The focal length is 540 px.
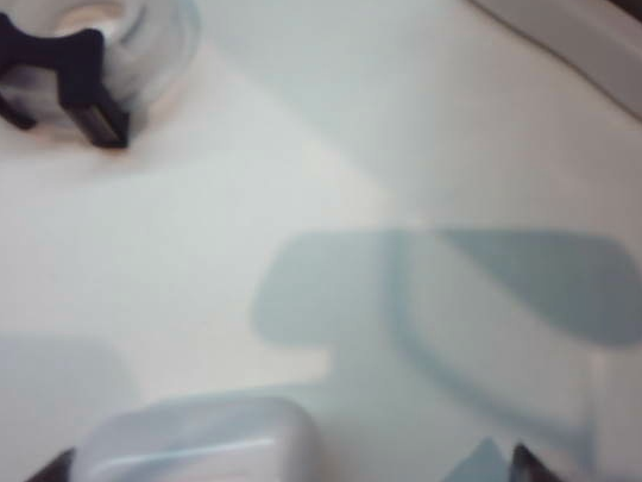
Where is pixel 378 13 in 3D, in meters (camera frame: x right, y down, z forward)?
(0.014, -0.056, 0.135)

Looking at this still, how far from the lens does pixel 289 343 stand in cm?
11.0

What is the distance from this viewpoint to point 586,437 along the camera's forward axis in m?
0.102

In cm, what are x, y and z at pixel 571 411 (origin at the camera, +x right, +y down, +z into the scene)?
(4.9, 3.4, 10.3)

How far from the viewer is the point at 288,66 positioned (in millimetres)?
131

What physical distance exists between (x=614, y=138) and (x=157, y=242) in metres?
0.105

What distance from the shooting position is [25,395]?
0.363 ft

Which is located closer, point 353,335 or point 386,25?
point 353,335

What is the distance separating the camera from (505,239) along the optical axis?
0.378 ft

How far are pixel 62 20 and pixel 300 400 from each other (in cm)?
10.5

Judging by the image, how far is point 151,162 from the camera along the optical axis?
0.125 metres

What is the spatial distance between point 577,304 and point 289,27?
0.093 m

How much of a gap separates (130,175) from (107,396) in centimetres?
4.8

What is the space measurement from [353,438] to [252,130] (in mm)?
71

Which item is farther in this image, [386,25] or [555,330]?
[386,25]

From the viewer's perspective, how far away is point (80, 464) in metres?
0.090

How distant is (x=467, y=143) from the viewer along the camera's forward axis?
0.403 feet

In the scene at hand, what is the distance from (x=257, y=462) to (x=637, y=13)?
12.4cm

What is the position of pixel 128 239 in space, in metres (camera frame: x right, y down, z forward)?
(-0.041, 0.000, 0.119)

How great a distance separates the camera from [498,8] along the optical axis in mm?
132
